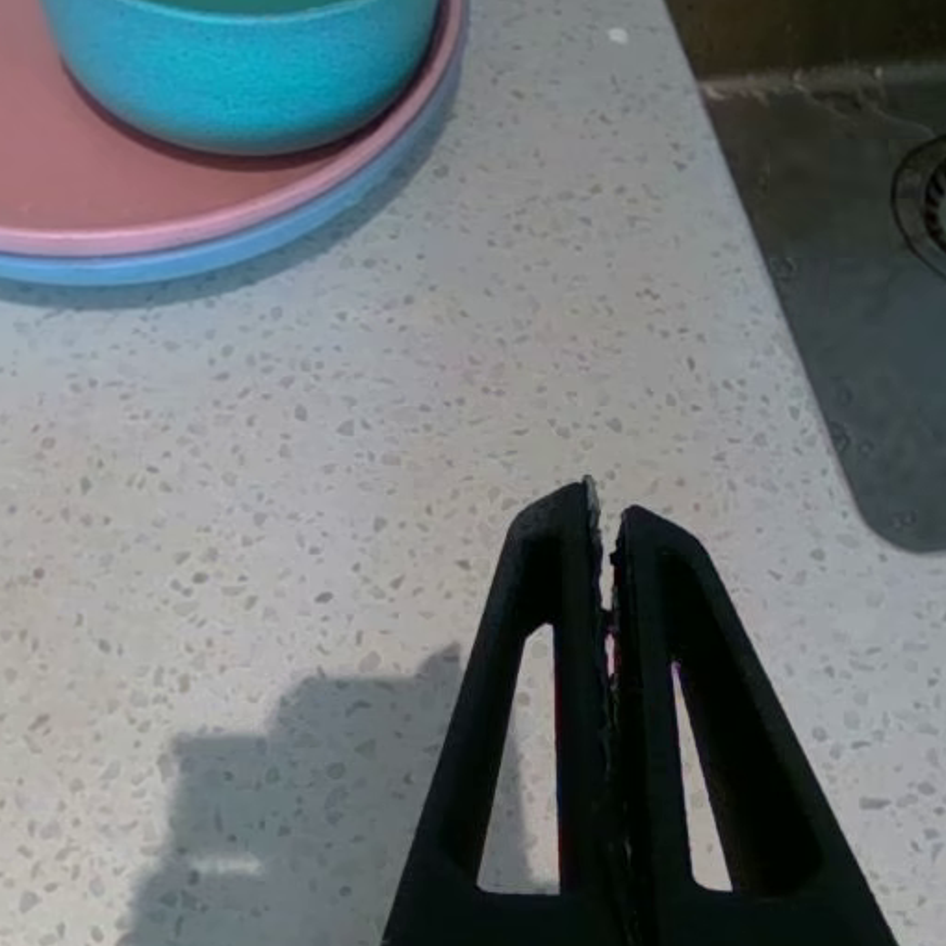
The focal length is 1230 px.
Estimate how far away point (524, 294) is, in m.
0.342
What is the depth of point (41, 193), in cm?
33.1
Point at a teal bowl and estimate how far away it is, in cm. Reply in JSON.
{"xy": [271, 47], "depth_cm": 29.3}
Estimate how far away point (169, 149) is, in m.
0.341
